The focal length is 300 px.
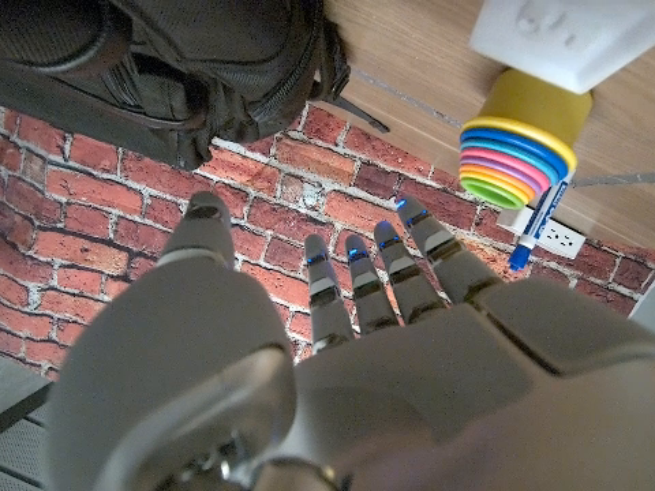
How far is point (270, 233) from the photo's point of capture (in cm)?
68.8

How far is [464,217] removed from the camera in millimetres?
657

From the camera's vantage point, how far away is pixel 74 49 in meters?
0.11

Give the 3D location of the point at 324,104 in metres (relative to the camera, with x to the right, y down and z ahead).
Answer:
(-0.006, -0.257, 0.610)

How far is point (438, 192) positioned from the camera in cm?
64.9

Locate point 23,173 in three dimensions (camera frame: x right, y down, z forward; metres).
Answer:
(-0.673, -0.145, 0.700)

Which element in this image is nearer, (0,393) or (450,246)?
(450,246)

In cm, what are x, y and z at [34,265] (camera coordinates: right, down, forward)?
(-65.7, 4.2, 70.4)

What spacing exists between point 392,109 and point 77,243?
28.60 inches

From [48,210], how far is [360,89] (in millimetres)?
707

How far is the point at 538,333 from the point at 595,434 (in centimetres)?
1.8

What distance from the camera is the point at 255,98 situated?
185mm

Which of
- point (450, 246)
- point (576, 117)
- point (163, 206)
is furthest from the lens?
point (163, 206)

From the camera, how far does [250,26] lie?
130 millimetres

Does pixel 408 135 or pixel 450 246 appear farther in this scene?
pixel 408 135

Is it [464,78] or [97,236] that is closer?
[464,78]

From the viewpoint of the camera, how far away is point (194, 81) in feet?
0.73

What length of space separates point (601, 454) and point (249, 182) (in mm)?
686

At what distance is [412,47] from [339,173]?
0.39 m

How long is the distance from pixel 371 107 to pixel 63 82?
0.36 meters

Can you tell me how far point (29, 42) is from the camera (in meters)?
0.10

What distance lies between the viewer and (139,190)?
2.243 feet

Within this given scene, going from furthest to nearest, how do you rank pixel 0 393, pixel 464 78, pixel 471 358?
pixel 0 393 > pixel 464 78 > pixel 471 358
